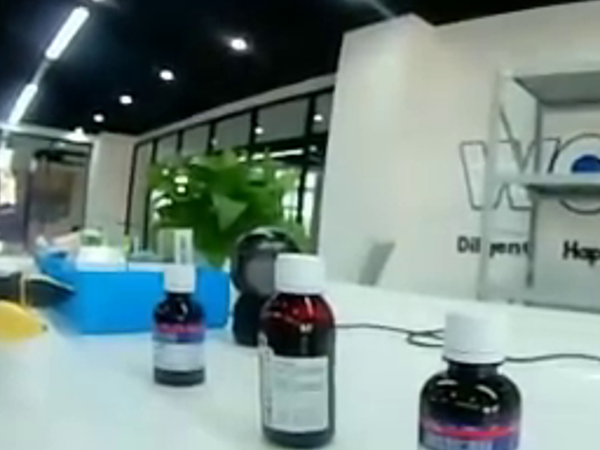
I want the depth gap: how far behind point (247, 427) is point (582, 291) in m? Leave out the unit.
2.06

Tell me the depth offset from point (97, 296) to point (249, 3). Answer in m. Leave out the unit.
3.41

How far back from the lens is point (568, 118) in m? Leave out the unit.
2.53

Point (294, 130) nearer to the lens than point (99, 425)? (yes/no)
no

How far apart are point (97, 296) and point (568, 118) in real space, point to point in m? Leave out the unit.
2.74

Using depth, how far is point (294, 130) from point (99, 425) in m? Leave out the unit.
4.72

